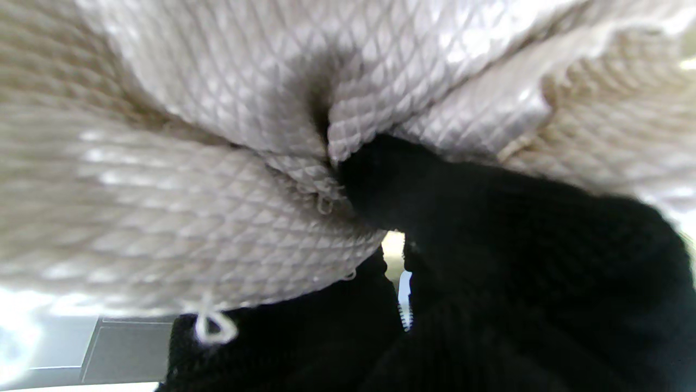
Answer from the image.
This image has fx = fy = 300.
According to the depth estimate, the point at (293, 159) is 7.6 centimetres from the camera.
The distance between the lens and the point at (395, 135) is 7.6 centimetres.
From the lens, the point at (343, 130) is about 7.5 centimetres away.
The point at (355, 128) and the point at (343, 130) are 0.3 centimetres apart.
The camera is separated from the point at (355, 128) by 7.3 centimetres.
